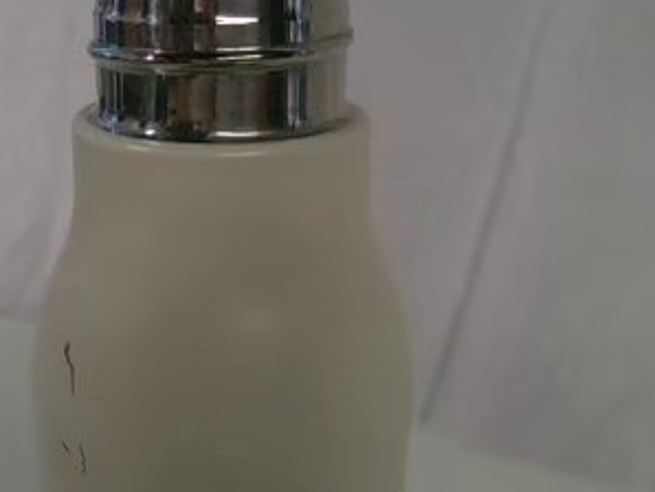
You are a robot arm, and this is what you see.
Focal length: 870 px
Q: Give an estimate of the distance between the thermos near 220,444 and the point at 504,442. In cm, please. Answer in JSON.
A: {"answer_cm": 39.9}
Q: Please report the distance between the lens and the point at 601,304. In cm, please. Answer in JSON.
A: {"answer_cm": 46.5}
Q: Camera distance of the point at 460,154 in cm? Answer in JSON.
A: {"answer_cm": 46.4}
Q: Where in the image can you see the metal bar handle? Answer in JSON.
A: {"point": null}
